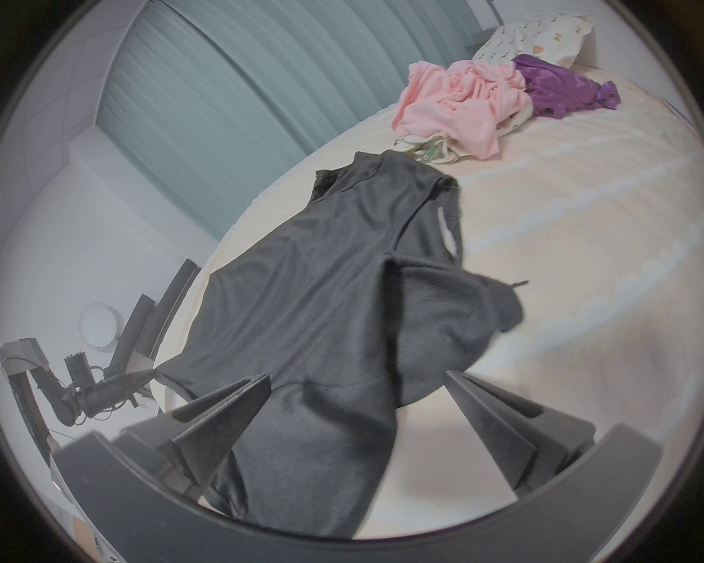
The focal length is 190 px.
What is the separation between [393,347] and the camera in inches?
4.17

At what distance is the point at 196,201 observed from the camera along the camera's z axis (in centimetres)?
171.8

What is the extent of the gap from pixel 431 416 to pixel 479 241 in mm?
115

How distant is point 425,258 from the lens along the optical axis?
4.43 inches

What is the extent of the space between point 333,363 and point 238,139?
6.353 ft

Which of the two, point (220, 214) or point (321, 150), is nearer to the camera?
point (321, 150)

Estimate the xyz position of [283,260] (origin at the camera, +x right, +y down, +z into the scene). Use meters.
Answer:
(-0.099, -0.032, 0.267)

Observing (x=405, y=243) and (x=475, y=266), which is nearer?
(x=475, y=266)

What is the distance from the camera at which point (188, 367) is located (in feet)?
0.90

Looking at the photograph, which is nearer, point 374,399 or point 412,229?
point 374,399

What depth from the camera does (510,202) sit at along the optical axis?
0.380 ft

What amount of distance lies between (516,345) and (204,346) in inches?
16.04

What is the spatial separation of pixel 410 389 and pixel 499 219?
0.13 meters

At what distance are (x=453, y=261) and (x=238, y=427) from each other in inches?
5.84

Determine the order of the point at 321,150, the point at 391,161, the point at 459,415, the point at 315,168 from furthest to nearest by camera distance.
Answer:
the point at 321,150 → the point at 315,168 → the point at 391,161 → the point at 459,415

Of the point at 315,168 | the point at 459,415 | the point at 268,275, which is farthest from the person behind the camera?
the point at 315,168

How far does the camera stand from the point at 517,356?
0.229 ft

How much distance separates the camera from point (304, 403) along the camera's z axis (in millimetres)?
107

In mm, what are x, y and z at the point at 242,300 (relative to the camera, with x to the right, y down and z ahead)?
(-175, 30, 279)

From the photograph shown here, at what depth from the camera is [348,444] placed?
7.9 cm

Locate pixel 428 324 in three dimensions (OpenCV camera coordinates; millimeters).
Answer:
(43, 24, 101)

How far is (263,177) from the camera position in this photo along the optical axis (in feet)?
5.05

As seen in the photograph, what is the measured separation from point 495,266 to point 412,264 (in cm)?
5.4
